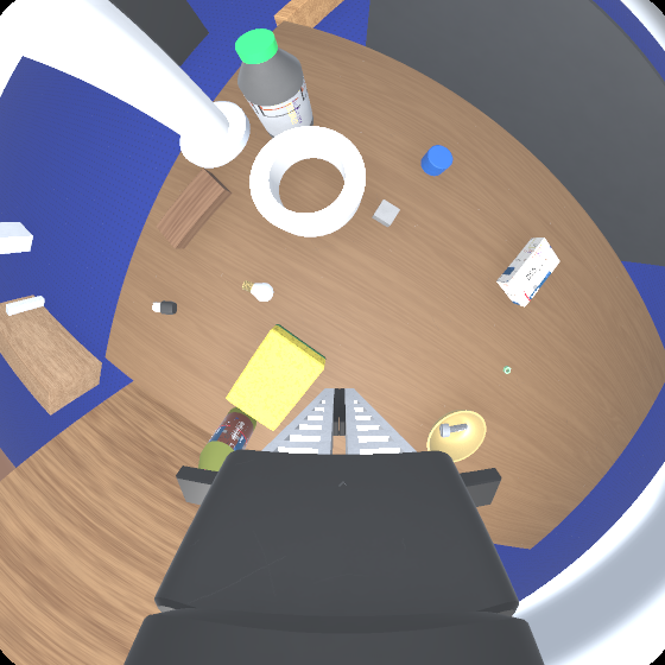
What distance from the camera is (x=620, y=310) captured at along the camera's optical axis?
1.016 feet

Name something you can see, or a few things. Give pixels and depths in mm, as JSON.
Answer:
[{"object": "sponge", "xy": [276, 377], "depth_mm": 322}, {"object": "bolt", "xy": [453, 428], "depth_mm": 346}, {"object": "bottle", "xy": [227, 439], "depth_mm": 297}, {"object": "bulb", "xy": [259, 290], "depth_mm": 307}, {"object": "cylinder", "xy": [436, 160], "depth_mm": 253}, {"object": "cube", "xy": [386, 213], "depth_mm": 281}]

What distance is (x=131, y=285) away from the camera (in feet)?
1.088

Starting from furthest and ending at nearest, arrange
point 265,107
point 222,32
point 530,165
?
point 222,32 → point 530,165 → point 265,107

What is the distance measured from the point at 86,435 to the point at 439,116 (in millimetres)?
710

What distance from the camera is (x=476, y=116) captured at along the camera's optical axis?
0.259 metres

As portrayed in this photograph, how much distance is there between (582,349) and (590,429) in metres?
0.192

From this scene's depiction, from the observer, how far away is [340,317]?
1.093 ft

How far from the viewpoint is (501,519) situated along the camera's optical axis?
425 millimetres

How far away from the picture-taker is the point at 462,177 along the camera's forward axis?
0.284 m

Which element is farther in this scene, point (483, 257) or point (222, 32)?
point (222, 32)

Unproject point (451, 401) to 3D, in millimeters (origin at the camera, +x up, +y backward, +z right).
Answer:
(-94, -357, 161)

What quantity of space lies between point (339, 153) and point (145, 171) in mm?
1395

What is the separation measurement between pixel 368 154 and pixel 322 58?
0.161 meters

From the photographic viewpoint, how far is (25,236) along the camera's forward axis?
1061 millimetres

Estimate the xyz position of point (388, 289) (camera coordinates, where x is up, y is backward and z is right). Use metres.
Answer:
(0.050, -0.323, 0.065)

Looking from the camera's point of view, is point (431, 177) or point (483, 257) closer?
point (431, 177)

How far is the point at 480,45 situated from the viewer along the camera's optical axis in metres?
0.320
